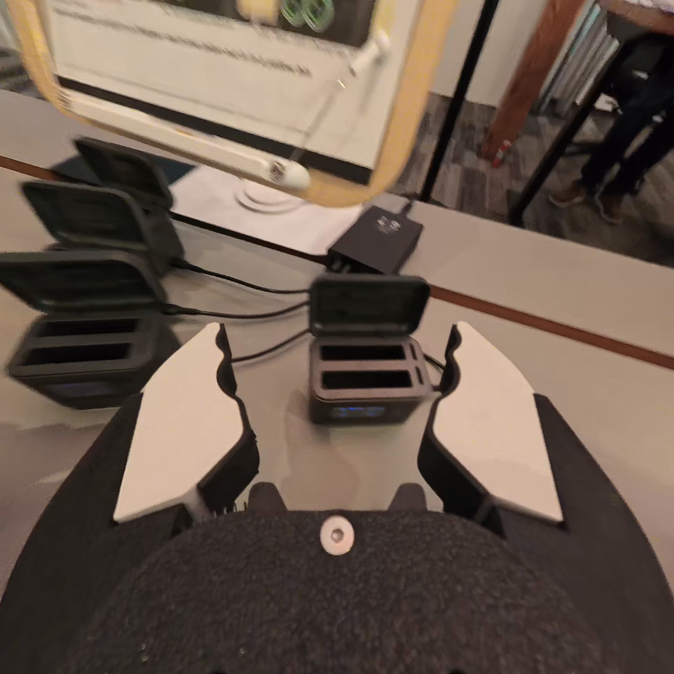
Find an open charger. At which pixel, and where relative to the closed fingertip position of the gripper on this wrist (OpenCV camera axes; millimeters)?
(364, 379), offset (18, 36, 40)

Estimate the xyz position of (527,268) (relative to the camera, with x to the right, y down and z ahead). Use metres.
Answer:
(0.223, -0.081, 0.332)

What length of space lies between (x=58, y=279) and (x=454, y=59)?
12.849 feet

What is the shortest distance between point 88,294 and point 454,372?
22.5 centimetres

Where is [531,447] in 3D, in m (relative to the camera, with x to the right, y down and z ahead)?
(0.047, 0.027, 0.069)

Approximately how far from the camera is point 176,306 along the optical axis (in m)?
0.24

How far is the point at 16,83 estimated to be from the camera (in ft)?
6.89

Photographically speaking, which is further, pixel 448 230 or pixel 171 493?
pixel 448 230

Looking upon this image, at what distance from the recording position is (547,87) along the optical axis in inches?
113.30

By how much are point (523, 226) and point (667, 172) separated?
1965mm

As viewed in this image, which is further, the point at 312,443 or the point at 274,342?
the point at 274,342

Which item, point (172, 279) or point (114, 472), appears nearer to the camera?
point (114, 472)

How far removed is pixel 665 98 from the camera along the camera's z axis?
1372 mm

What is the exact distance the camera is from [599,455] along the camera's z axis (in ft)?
0.69

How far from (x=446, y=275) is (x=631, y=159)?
2324 mm

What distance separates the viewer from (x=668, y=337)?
287 mm

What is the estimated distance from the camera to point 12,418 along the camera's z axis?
0.19m

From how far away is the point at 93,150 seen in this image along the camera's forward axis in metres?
0.23
